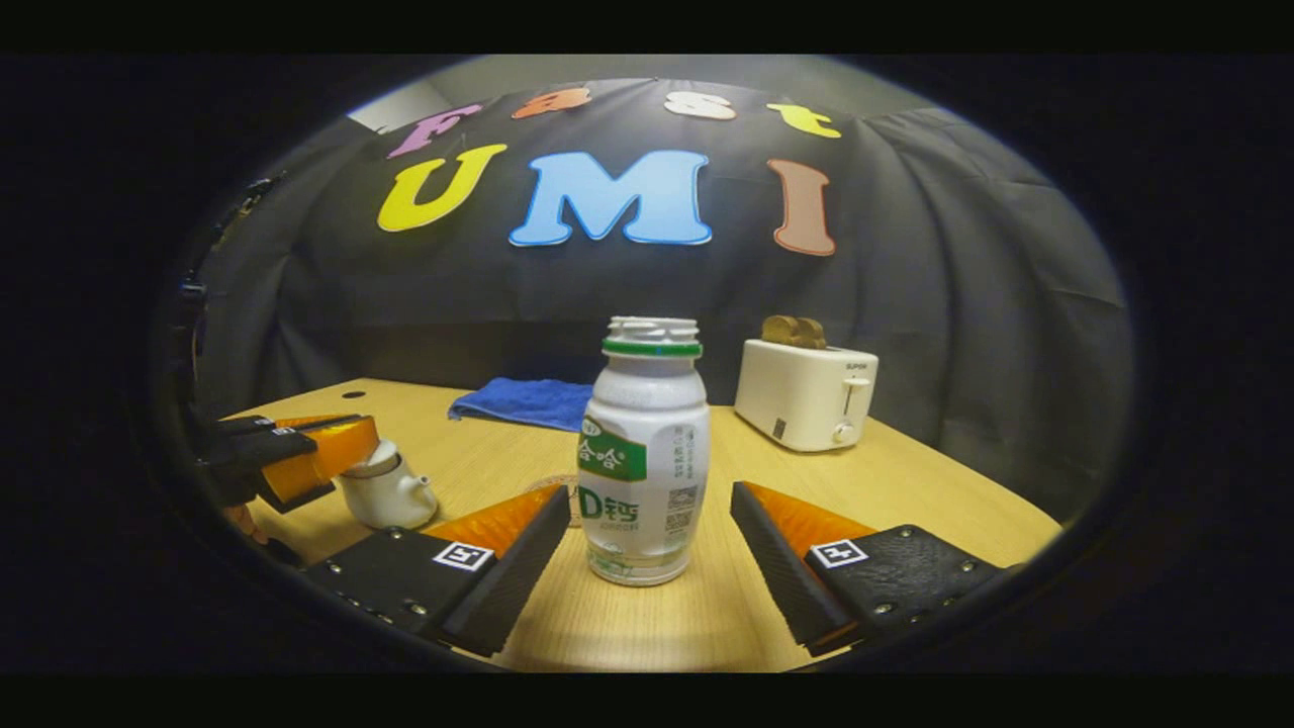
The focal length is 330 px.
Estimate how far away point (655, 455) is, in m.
0.13
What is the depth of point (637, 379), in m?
0.13
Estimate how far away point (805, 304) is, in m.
0.53
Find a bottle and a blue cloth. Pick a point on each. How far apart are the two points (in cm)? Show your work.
Bottle: pixel (644, 433), depth ≈ 12.5 cm
Blue cloth: pixel (546, 402), depth ≈ 49.3 cm
Gap in the image plane ≈ 14.3 cm
Depth gap = 49.3 - 12.5 = 36.8 cm
Total distance = sqrt(gap in the image plane^2 + depth gap^2) = sqrt(14.3^2 + 36.8^2) = 39.5 cm
